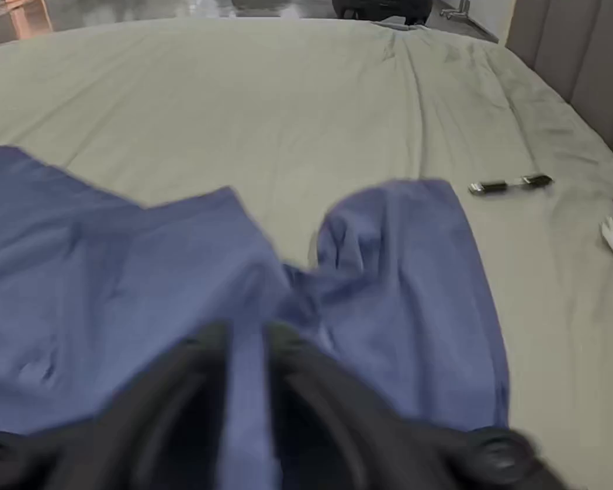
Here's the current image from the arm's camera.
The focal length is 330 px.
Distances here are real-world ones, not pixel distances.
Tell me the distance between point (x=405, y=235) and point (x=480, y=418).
about 6.7 inches
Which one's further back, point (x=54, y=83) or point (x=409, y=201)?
point (x=54, y=83)
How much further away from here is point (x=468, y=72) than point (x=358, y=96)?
about 4.3 inches
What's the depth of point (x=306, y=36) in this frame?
about 24.6 inches
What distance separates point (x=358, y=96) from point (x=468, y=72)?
about 12.1 inches
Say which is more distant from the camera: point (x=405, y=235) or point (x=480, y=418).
point (x=405, y=235)
